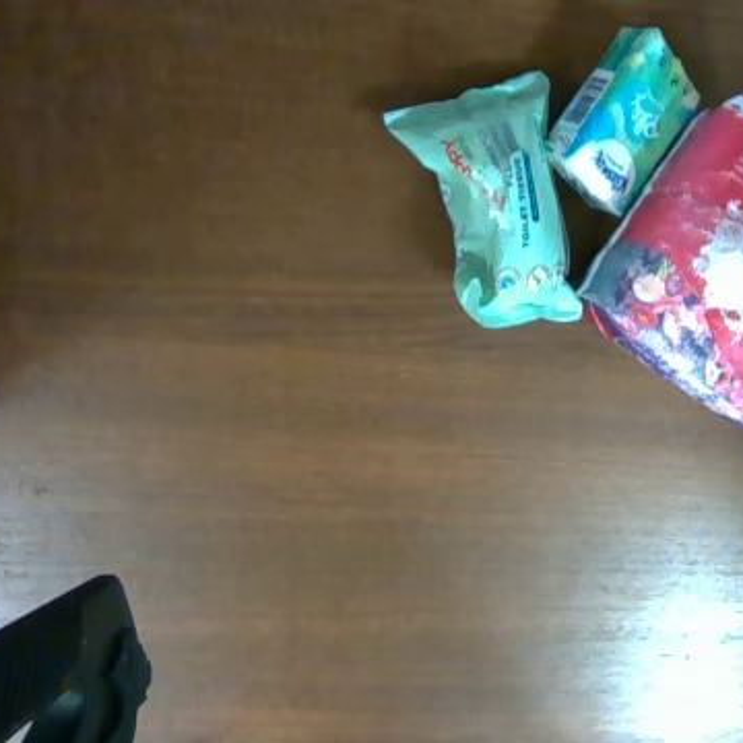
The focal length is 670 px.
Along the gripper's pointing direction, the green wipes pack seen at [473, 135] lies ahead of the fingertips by 0.26 m.
